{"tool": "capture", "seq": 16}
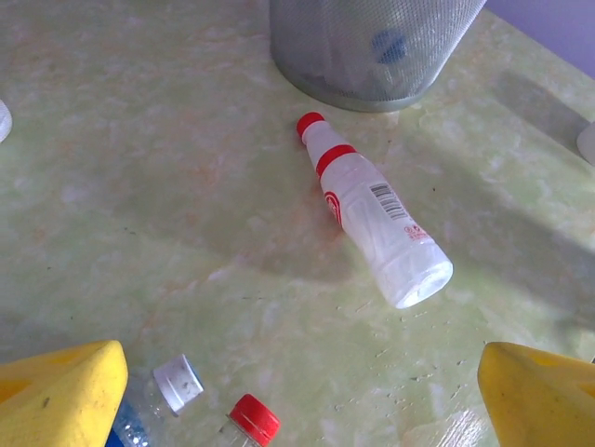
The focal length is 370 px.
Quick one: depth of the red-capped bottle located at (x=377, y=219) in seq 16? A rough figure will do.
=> about 11 in
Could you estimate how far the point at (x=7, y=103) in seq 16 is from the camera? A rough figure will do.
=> about 14 in
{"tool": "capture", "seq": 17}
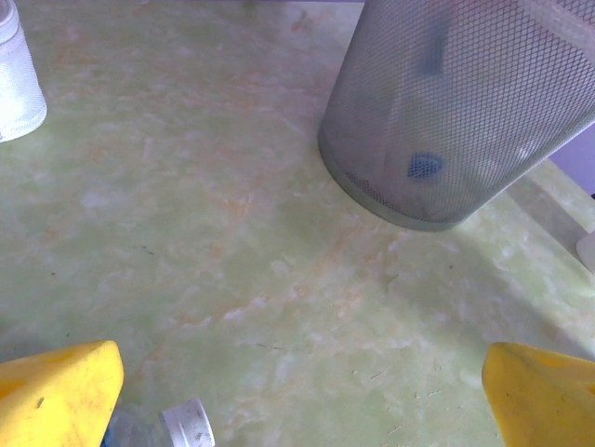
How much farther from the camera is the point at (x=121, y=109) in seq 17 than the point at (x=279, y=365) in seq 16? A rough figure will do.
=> 4 in
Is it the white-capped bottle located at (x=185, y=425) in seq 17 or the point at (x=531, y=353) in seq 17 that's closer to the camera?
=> the point at (x=531, y=353) in seq 17
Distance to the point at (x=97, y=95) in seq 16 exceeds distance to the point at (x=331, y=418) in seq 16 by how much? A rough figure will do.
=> about 5 in
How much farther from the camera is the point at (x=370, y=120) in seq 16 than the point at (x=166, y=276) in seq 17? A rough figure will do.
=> 5 in
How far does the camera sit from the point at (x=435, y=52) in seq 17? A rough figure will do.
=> about 11 in
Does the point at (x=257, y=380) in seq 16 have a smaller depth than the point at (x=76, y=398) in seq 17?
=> no
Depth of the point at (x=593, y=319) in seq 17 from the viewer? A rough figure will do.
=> about 16 in
